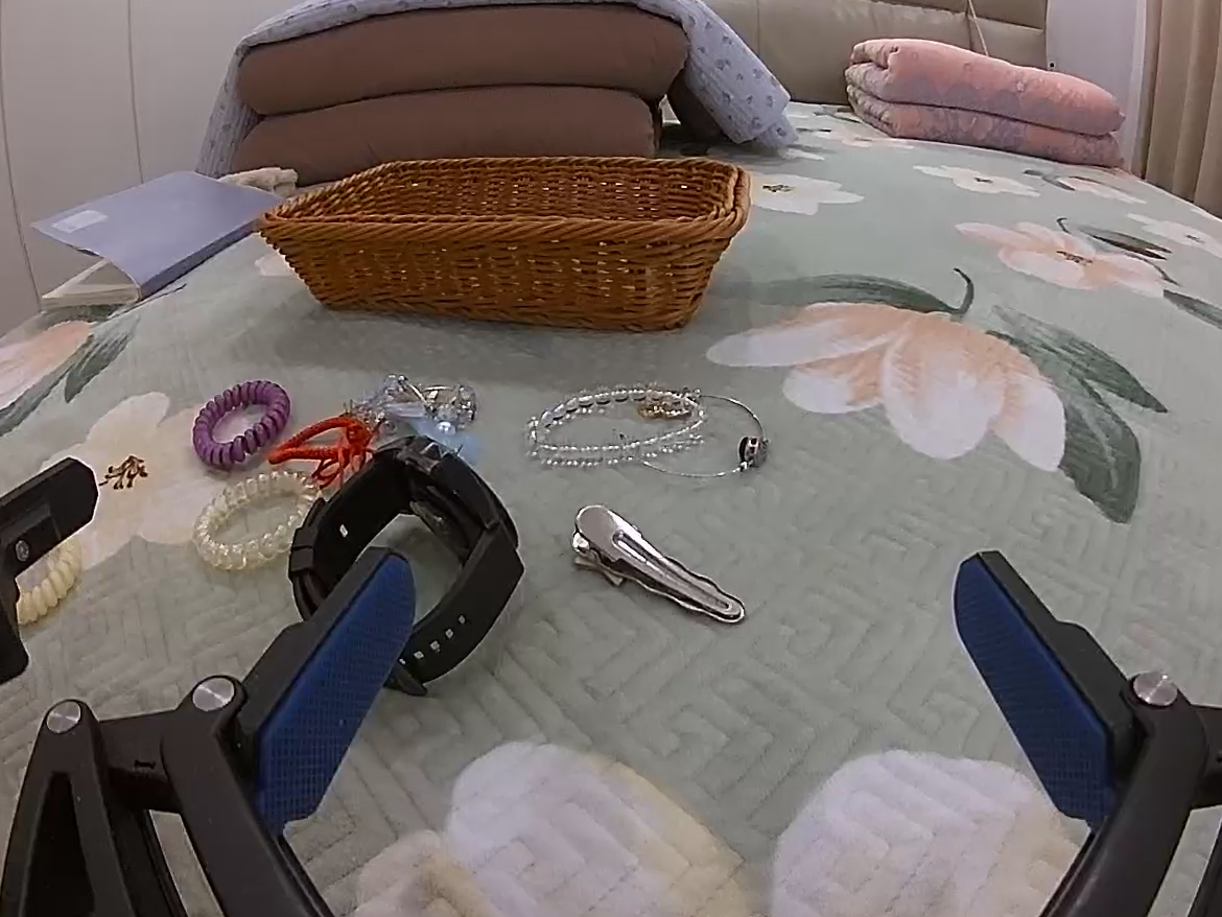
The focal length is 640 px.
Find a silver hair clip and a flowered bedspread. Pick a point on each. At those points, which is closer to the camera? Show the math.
Silver hair clip: pixel (608, 544), depth: about 18.2 cm
Flowered bedspread: pixel (642, 814), depth: about 11.7 cm
Depths: 11.7 < 18.2
Answer: flowered bedspread
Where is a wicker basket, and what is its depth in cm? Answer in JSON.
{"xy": [614, 242], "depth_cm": 29.1}
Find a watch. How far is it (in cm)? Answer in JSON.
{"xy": [422, 478], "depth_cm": 16.2}
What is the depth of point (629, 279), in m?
0.31
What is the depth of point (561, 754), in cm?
13.0
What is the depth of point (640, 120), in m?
0.77
